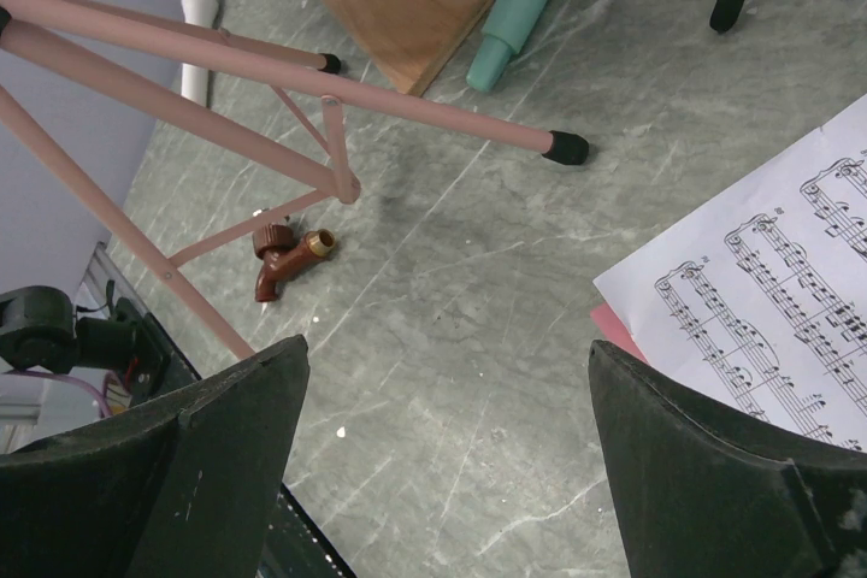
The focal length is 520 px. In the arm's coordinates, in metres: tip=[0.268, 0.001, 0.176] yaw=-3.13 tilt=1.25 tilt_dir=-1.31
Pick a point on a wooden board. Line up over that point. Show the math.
Wooden board: at (411, 33)
Going straight down, the gripper lands at: (645, 395)
Offset right in the image ≈ -0.166 m
Offset up in the image ≈ 0.320 m
Image right, in the arm's axes = (cos(yaw), sin(yaw)) = (cos(-3.13), sin(-3.13)) = (-1.000, -0.012)
Image up, in the arm's axes = (-sin(yaw), cos(yaw)) = (0.012, -1.000)
Move = offset right × image right + offset up × image up = -0.166 × (-1.000, -0.012) + 0.320 × (0.012, -1.000) = (0.170, -0.318) m
Goal = tip + move = (0.268, 0.001) + (0.170, -0.318) = (0.438, -0.317) m
Length of the move = √(0.170² + (-0.318)²) = 0.361 m
Lined up to begin with (within 0.02 m)? 0.361 ≥ 0.02, so no
